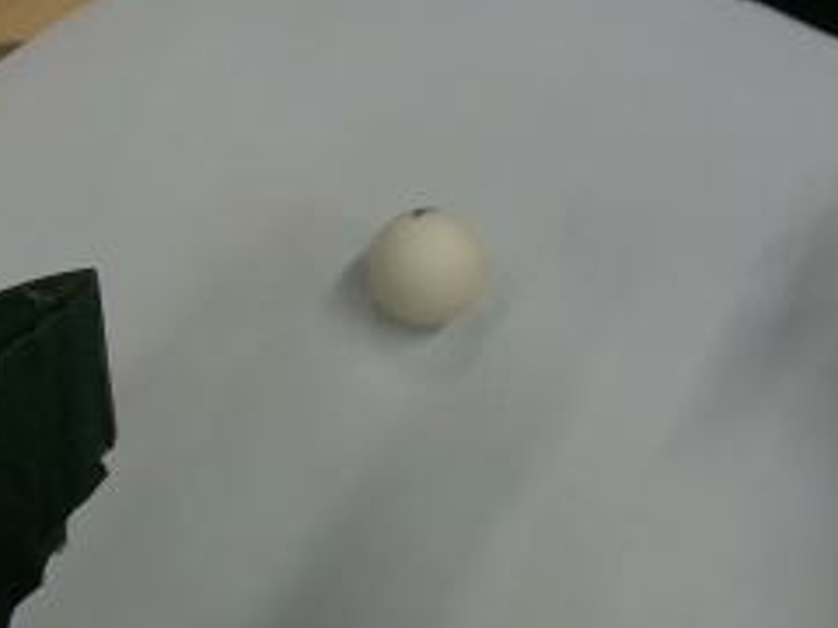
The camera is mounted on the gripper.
Camera distance of the smooth round ball?
[a] 24.5 cm [b] 46.9 cm
=> a
Is the breadth of the smooth round ball smaller than 2.3 cm?
[a] Yes [b] No
=> b
